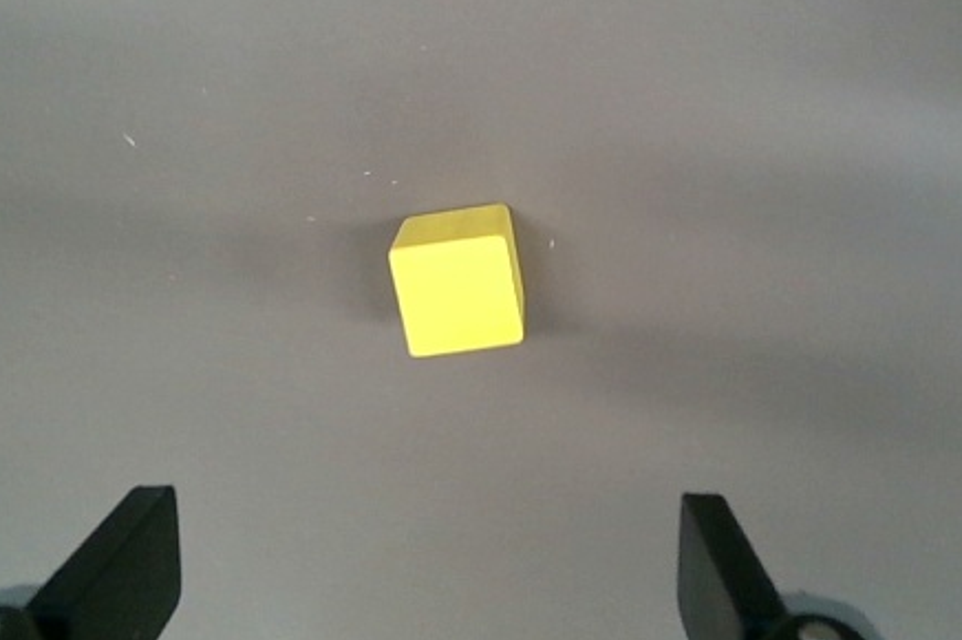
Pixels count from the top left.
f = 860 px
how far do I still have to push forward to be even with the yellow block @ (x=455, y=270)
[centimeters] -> 18.8 cm
